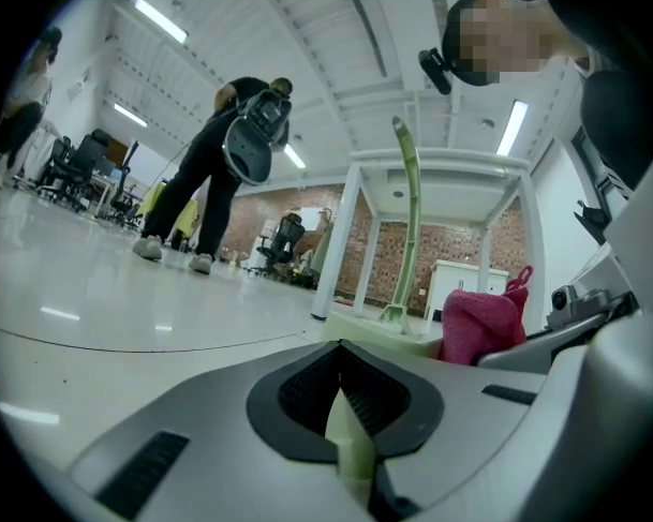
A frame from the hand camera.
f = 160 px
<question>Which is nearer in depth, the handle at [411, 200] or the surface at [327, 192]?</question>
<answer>The handle at [411, 200]</answer>
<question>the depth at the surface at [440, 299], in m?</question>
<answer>1.741 m</answer>
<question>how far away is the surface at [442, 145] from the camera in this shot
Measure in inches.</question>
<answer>80.1 in</answer>
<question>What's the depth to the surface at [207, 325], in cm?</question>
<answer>25.6 cm</answer>
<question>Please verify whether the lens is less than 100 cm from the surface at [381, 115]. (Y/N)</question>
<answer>N</answer>
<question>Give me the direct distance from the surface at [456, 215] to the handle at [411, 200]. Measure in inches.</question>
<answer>35.8 in</answer>
